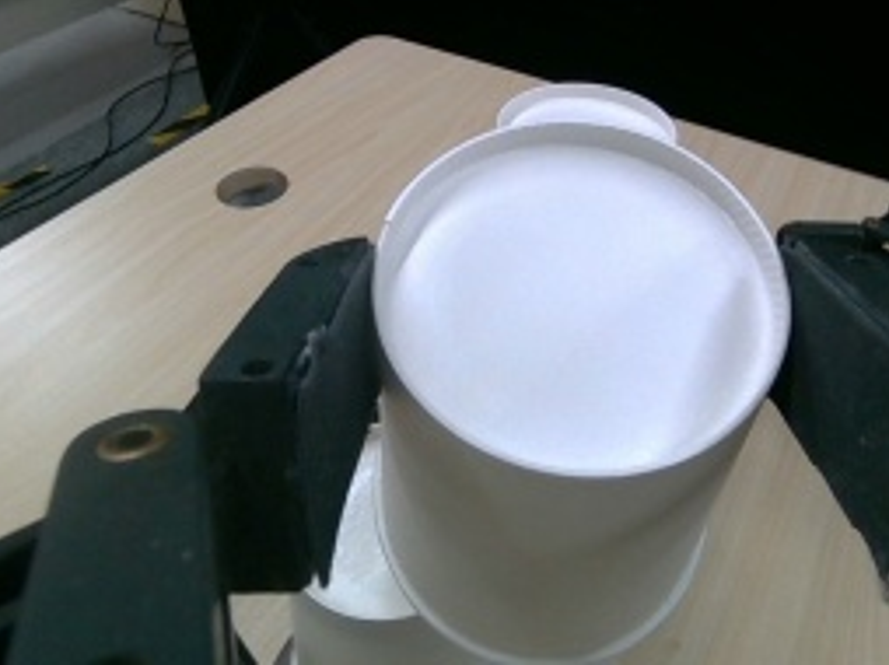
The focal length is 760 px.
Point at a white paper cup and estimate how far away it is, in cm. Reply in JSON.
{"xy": [582, 285], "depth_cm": 9.5}
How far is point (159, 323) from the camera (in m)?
0.428
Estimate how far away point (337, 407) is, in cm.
8.1
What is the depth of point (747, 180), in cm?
54.9
